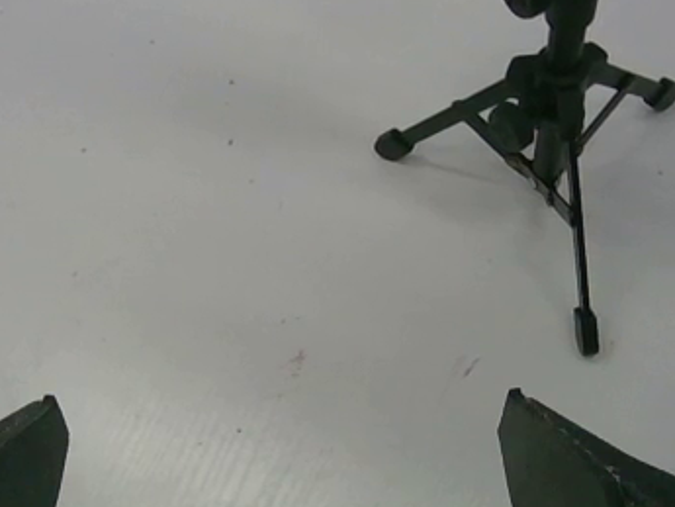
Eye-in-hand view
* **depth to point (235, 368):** 39.1 cm
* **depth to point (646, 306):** 37.4 cm
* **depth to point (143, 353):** 40.3 cm
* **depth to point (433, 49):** 46.9 cm
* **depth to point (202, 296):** 41.4 cm
